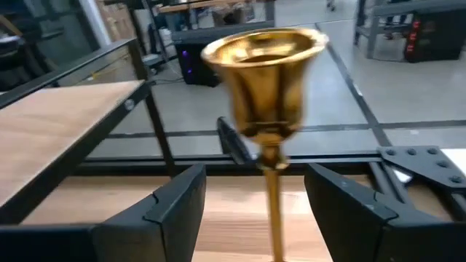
Am I, at my fingertips, closer than 10 centimeters to the gold cup?
=> Yep.
